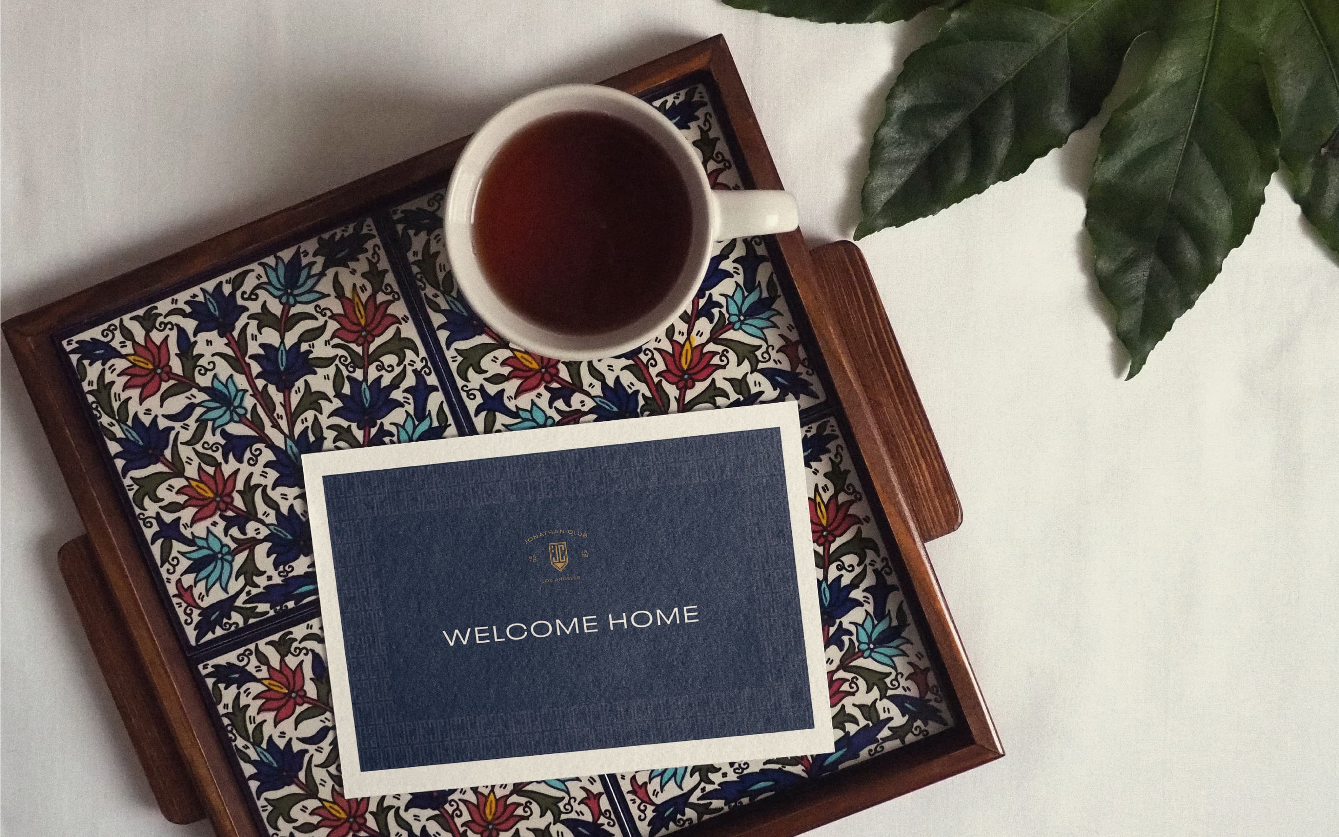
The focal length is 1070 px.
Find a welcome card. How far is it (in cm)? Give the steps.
Location: (568, 599)
Opposite edges: (323, 619), (813, 583)
Apparent size = √((813 − 323)² + (619 − 583)²) = 491 px
True size ≈ 16.4 cm
Distance from the camera = focal length × true size / apparent size = 1070 × 16.4 / 491 = 35.7 cm
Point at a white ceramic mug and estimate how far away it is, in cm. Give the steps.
Location: (702, 202)
Opposite edges: (447, 229), (793, 208)
Apparent size = √((793 − 447)² + (229 − 208)²) = 347 px
True size ≈ 10.1 cm
Distance from the camera = focal length × true size / apparent size = 1070 × 10.1 / 347 = 31.1 cm
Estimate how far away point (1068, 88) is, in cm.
35.8
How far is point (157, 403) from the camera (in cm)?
34.9
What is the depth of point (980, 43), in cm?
35.3
